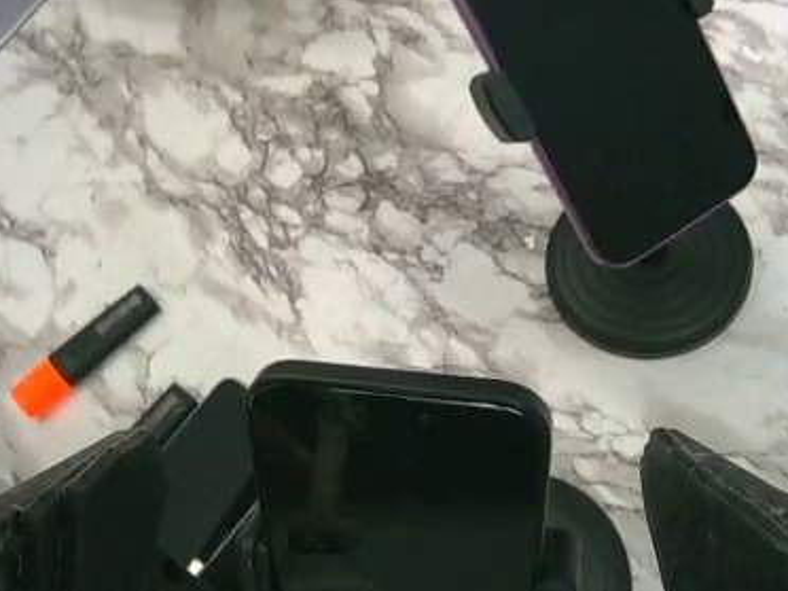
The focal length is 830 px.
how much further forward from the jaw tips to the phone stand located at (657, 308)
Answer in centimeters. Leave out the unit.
21.8
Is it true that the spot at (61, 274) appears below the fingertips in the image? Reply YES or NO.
NO
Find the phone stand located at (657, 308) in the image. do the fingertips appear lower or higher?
lower
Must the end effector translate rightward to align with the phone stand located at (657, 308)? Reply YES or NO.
YES
